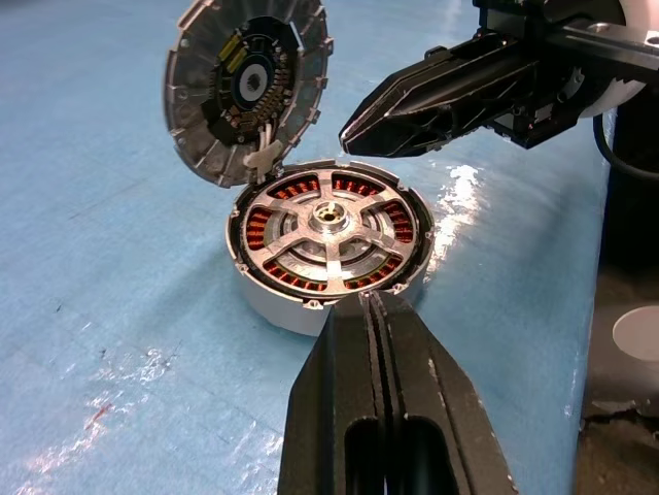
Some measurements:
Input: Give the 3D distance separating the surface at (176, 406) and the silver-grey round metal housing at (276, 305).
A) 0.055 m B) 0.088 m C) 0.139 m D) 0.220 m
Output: A)
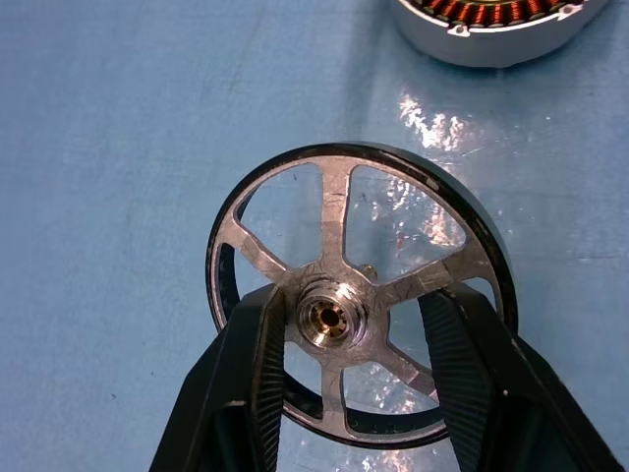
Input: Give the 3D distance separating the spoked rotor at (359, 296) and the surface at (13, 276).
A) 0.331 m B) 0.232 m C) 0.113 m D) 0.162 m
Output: B)
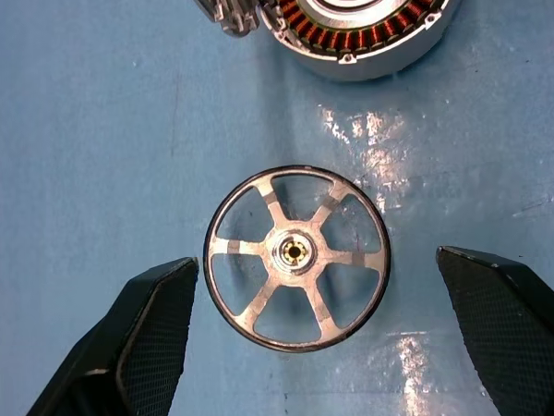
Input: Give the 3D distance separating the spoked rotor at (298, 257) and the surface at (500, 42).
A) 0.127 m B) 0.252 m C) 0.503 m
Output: A)
